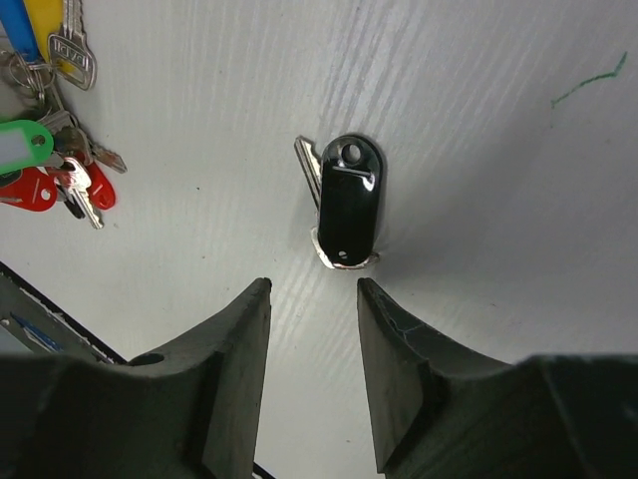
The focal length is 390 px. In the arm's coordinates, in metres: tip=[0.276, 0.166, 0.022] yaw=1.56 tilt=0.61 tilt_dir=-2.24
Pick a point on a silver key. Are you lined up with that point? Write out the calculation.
Silver key: pixel (67, 44)
Spot straight below the gripper: (330, 267)
Gap right in the picture ≈ -0.129 m
Gap up in the picture ≈ 0.079 m
Picture right, in the arm's axes = (cos(yaw), sin(yaw)) = (cos(1.56), sin(1.56)) = (0.011, 1.000)
Picture up, in the arm's axes = (-sin(yaw), cos(yaw)) = (-1.000, 0.011)
Move = gap right × picture right + gap up × picture up = -0.129 × (0.011, 1.000) + 0.079 × (-1.000, 0.011) = (-0.080, -0.128) m
Target = tip + move = (0.276, 0.166) + (-0.080, -0.128) = (0.196, 0.038) m
Distance to move = √((-0.080)² + (-0.128)²) = 0.151 m
Lined up (within 0.02 m)? 0.151 ≥ 0.02, so no
